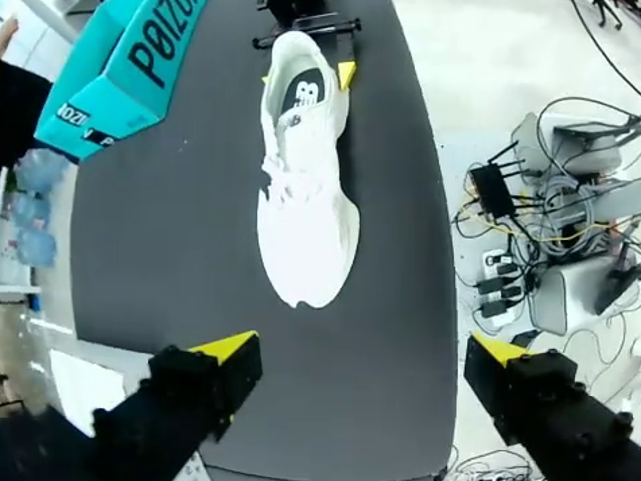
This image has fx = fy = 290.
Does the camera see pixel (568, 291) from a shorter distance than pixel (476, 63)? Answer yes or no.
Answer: Yes.
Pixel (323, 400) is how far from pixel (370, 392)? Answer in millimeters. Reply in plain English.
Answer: Taking depth into account, pixel (370, 392) and pixel (323, 400) are 59 mm apart.
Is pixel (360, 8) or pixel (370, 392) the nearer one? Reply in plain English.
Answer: When pixel (360, 8) and pixel (370, 392) are compared by distance to the camera, the closer is pixel (370, 392).
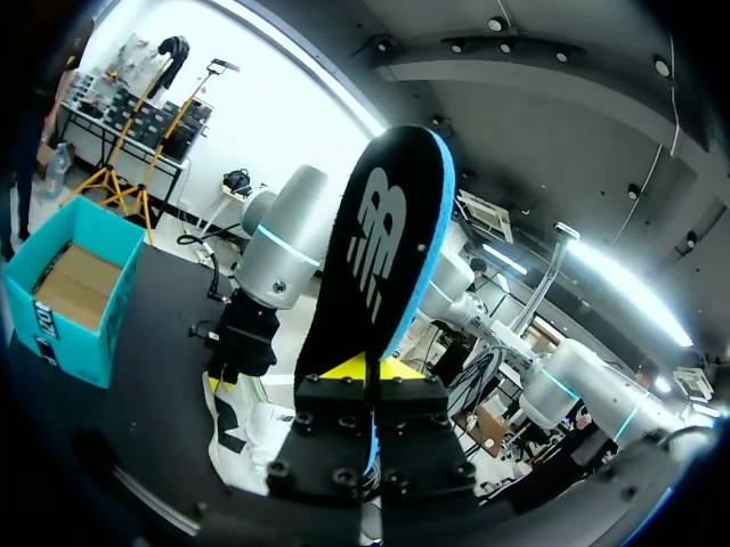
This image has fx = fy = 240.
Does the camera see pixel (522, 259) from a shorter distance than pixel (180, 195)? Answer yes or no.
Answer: No.
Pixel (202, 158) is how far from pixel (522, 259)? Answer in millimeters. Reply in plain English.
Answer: Taking depth into account, pixel (522, 259) and pixel (202, 158) are 6451 mm apart.
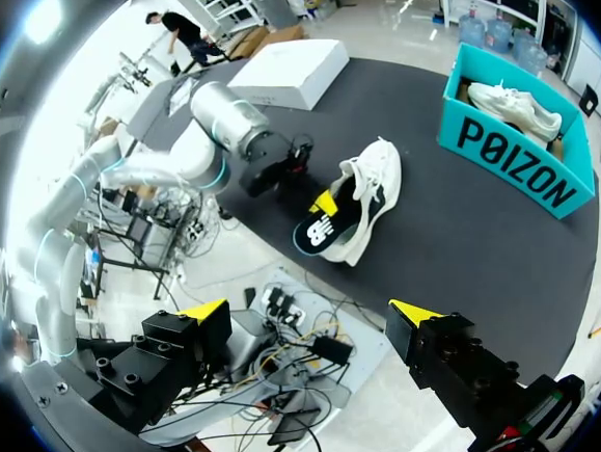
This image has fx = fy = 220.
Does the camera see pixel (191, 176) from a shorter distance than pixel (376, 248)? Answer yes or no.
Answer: Yes.
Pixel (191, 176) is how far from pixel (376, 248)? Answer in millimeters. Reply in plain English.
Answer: Taking depth into account, pixel (376, 248) and pixel (191, 176) are 392 mm apart.
